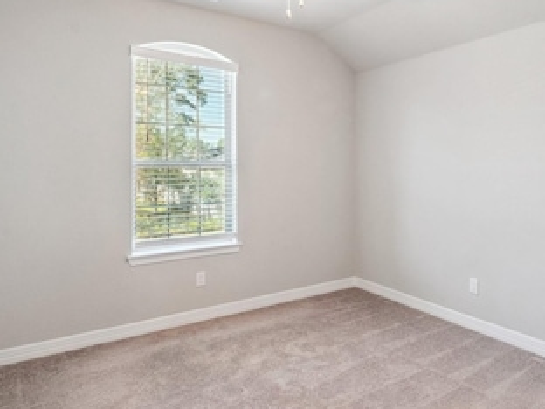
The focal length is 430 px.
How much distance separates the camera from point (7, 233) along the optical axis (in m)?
3.36

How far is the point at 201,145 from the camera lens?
4.02 meters

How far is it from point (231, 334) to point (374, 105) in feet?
8.60

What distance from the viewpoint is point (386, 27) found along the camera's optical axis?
3650mm

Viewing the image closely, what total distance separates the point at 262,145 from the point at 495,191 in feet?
7.07

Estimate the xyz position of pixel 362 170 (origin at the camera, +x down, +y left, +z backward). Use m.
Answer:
(-0.39, -1.03, -4.67)

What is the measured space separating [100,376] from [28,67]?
2.20m

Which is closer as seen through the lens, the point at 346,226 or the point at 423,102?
the point at 423,102

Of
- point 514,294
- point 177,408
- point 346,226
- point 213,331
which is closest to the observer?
point 177,408

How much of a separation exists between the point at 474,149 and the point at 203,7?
2.65 metres

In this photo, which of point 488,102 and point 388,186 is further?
point 388,186

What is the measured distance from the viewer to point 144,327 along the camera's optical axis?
3.83m

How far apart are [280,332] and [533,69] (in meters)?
2.88

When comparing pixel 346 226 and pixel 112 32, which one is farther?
pixel 346 226

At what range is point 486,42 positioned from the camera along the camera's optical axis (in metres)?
3.20

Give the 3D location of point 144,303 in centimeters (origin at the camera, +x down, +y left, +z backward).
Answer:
(78, 100, -384)

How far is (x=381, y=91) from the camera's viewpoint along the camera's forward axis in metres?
4.31

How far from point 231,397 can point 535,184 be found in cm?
256

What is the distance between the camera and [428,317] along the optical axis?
3886 millimetres

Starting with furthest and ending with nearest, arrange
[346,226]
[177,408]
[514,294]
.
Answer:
[346,226] → [514,294] → [177,408]

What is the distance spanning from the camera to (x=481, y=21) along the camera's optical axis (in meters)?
3.04

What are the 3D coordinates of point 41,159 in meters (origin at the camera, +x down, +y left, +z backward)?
(-0.35, 1.63, -3.40)

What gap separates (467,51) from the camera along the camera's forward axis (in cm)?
337
